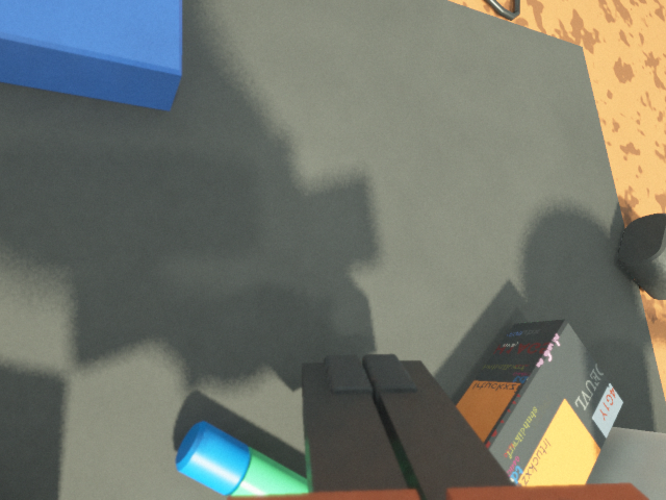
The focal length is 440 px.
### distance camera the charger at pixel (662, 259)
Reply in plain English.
From where the picture was taken, the charger at pixel (662, 259) is about 7.3 in away.

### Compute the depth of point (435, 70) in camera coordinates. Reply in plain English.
Measured from the camera, point (435, 70) is 6.7 in away.

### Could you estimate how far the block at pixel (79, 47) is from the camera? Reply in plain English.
The camera is separated from the block at pixel (79, 47) by 3.5 in.

